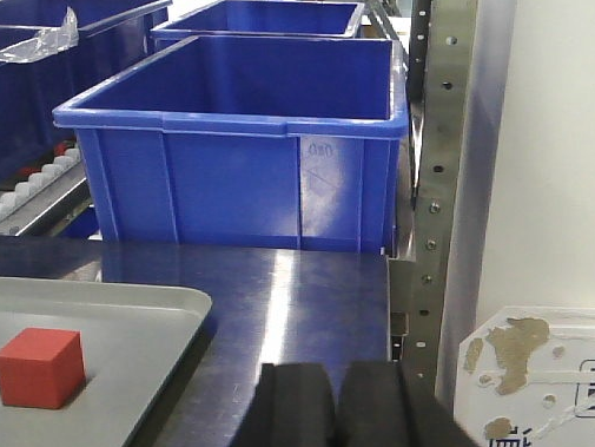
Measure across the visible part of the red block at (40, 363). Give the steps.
Actual size ≈ 4.8 cm
Endpoints: (40, 328), (40, 408)
Apparent size = 408 - 328 = 80 px
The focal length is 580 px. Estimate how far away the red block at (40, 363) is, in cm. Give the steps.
Depth = focal length · actual size / apparent size = 580 · 4.8 / 80 = 34.8 cm
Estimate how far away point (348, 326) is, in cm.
46.2
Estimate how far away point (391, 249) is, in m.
0.629
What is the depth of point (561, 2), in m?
0.712
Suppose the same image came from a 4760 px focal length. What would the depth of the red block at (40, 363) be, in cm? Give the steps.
Depth = focal length · actual size / apparent size = 4760 · 4.8 / 80 = 285.6 cm
